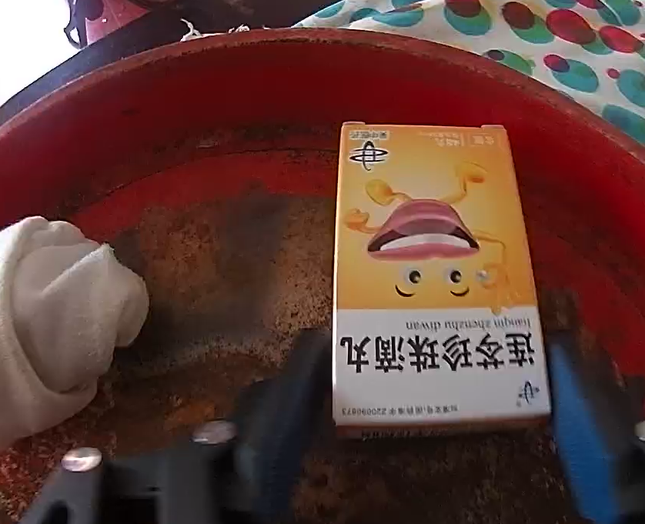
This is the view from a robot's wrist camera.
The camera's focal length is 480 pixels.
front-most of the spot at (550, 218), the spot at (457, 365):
The spot at (457, 365)
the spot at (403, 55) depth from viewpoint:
6 inches
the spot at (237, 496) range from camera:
3 inches
